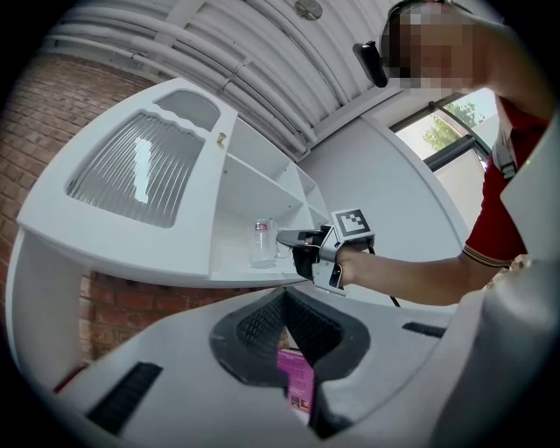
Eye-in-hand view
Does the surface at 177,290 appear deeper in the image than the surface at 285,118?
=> no
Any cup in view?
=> yes
